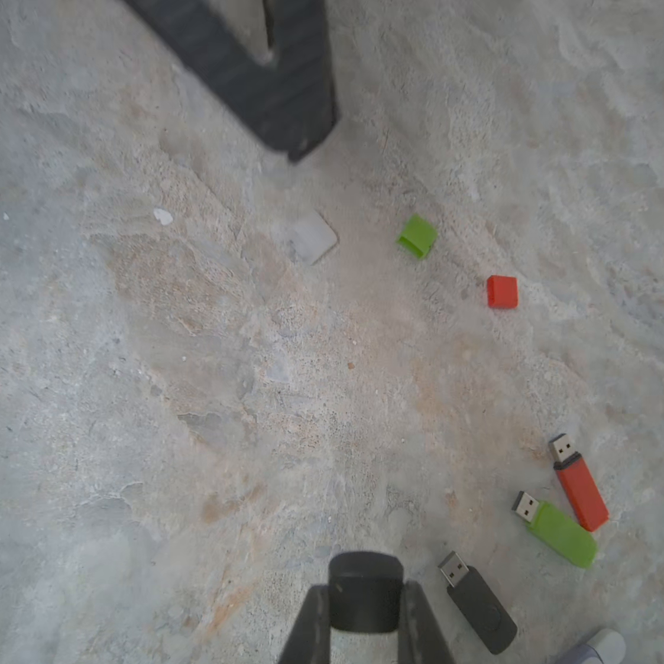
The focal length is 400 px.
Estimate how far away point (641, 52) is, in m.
0.310
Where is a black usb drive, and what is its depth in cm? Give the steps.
Pixel: (470, 592)
Edge pixels: (445, 558), (508, 645)
Apparent size = √((508 − 445)² + (645 − 558)²) = 107 px
True size ≈ 5.3 cm
Distance from the camera = focal length × true size ÷ apparent size = 400 × 5.3 ÷ 107 = 19.8 cm
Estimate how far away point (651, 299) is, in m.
0.277
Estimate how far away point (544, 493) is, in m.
0.236
